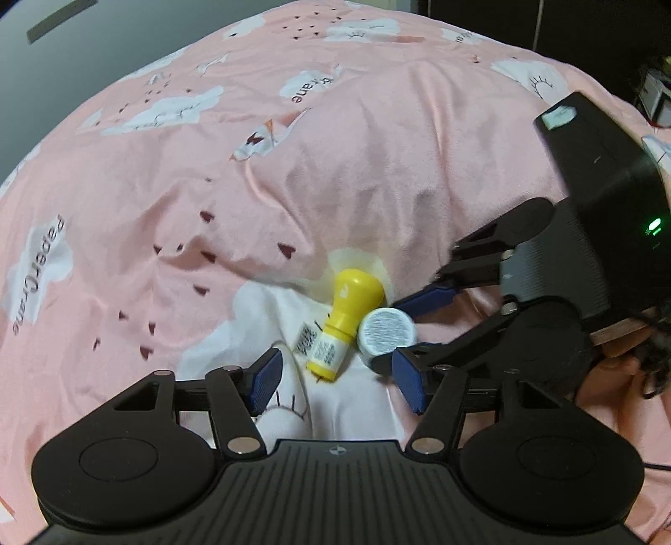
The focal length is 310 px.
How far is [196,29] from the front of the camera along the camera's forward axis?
1.30 m

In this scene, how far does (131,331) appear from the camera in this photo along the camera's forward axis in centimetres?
20.2

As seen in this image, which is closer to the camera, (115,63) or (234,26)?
(234,26)

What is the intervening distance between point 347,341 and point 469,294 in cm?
9.6

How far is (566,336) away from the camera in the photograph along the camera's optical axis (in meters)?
0.10

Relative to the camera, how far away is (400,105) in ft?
0.74

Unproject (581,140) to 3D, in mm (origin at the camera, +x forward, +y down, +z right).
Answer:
(72, -46, 81)

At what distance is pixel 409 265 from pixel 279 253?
97 mm

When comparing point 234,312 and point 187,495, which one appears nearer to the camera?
point 187,495

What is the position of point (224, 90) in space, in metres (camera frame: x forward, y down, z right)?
(0.475, -0.347, -0.205)

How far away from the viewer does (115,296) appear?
255mm

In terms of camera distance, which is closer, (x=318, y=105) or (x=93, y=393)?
(x=93, y=393)

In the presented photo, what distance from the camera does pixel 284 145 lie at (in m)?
0.24

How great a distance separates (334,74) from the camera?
46.5 cm

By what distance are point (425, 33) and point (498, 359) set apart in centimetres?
82.1

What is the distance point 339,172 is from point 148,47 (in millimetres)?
1885

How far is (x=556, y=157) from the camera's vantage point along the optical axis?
3.14 inches

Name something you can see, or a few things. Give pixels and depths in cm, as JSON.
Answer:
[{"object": "yellow bottle", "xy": [341, 326], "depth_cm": 22.0}, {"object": "small round white jar", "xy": [387, 333], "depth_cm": 21.2}, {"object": "pink bedcover", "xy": [377, 167], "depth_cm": 22.1}]
